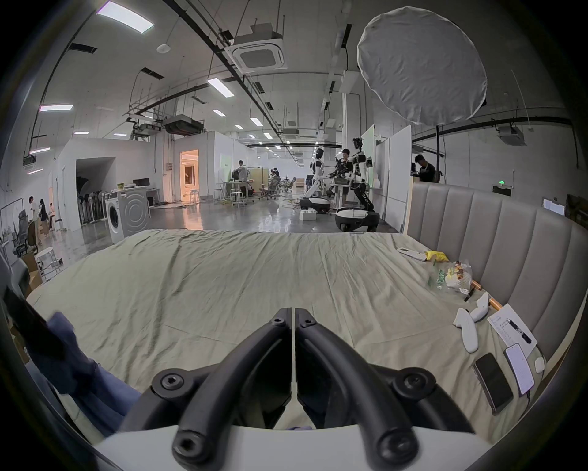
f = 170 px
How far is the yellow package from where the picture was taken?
59.2 centimetres
